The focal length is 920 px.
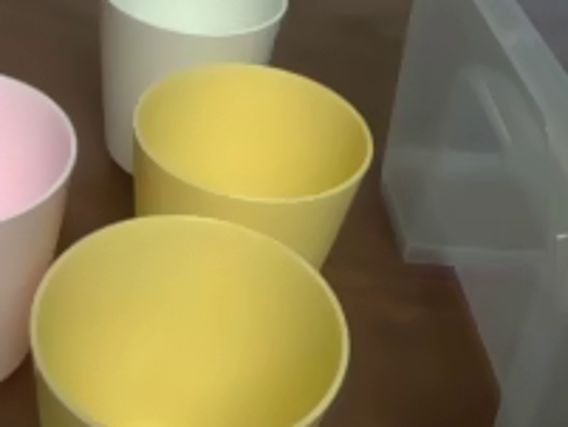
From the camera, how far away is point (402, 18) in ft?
1.813

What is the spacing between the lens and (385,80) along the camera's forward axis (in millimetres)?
491

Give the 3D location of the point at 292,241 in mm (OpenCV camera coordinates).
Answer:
(2, 8, 276)

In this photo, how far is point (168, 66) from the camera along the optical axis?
0.329 metres

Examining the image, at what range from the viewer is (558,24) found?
1.316 feet

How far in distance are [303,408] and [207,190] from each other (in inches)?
2.58

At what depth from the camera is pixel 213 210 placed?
10.37 inches

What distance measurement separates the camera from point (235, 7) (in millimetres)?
377

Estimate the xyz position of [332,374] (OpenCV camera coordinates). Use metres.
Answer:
(0.011, 0.037, 0.221)

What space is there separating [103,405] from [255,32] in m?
0.141

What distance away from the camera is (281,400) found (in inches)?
9.99

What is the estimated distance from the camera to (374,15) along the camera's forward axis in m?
0.550

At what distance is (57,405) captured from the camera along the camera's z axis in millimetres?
202

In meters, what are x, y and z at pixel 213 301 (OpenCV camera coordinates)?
(-0.020, 0.024, 0.258)

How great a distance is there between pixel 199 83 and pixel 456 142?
0.088 metres
